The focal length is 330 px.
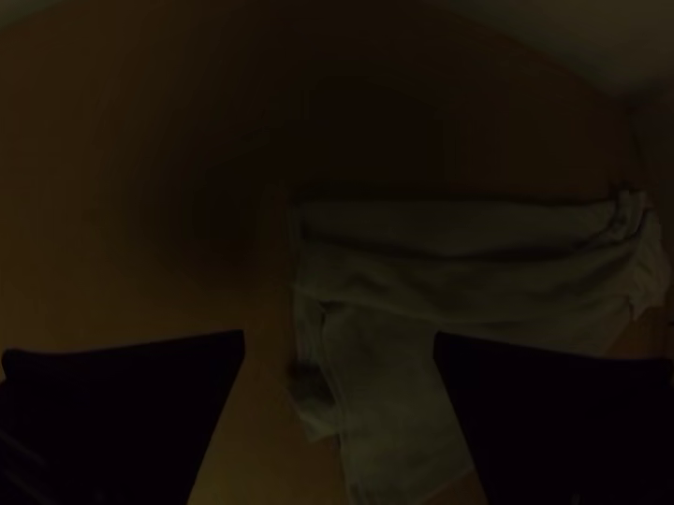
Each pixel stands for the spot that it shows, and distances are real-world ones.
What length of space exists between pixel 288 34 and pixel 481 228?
0.187m

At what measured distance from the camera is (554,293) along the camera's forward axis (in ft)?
0.744

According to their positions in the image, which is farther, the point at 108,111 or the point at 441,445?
the point at 441,445

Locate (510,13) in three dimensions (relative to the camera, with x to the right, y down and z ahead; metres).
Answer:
(0.237, -0.331, 0.304)

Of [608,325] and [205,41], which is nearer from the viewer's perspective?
[205,41]

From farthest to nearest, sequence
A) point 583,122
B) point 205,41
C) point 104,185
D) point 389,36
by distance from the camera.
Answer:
point 583,122, point 389,36, point 205,41, point 104,185

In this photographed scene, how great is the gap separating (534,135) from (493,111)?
0.062 metres

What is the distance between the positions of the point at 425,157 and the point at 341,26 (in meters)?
0.118

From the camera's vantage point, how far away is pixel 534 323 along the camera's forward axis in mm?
216

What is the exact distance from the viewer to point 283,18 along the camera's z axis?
0.180 metres

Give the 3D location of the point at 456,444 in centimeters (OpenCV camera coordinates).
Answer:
(7.9, 12.8, 17.6)

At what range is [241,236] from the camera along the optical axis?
0.151 metres

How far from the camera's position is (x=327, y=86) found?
18.2cm

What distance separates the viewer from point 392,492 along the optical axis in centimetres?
15.6

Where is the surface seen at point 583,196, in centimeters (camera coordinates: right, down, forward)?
(28.3, -6.5, 28.9)

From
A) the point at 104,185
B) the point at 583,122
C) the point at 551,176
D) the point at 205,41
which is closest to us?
the point at 104,185

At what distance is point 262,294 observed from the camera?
151mm

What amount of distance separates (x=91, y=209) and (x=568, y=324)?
36.2 cm

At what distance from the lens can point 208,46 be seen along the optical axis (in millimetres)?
158

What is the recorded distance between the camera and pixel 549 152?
270mm

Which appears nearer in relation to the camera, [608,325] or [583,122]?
[608,325]

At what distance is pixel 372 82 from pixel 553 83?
0.319 meters

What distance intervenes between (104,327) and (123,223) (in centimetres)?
5.0
